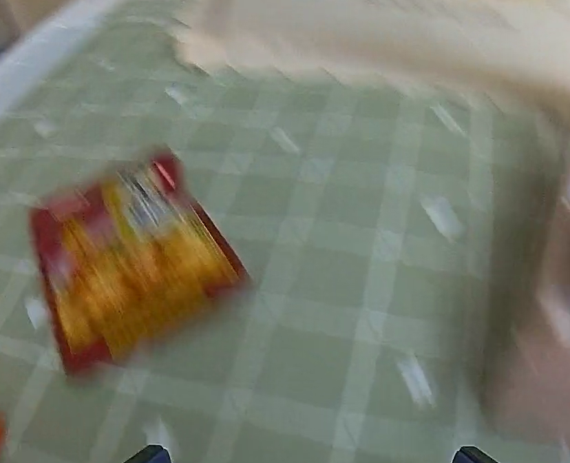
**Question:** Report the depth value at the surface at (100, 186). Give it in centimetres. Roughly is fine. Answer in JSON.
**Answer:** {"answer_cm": 29}

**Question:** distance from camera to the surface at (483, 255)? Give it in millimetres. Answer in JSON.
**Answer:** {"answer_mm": 254}

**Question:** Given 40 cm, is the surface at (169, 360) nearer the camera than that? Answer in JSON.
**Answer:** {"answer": true}

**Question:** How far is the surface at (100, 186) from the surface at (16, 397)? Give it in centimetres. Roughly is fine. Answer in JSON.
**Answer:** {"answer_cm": 13}

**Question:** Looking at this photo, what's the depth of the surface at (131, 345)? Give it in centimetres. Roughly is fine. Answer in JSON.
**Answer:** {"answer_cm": 23}

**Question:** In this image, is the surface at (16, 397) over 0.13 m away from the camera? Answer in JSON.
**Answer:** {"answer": true}

